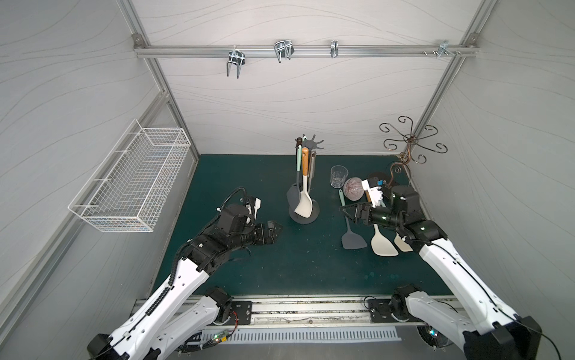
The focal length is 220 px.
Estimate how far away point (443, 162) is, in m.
0.78
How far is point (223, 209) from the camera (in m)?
0.54
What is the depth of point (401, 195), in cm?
57.8
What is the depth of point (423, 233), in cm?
53.5
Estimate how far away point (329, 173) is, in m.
1.06
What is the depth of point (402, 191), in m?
0.59
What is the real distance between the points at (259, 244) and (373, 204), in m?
0.36
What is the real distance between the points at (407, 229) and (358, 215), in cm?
13.7
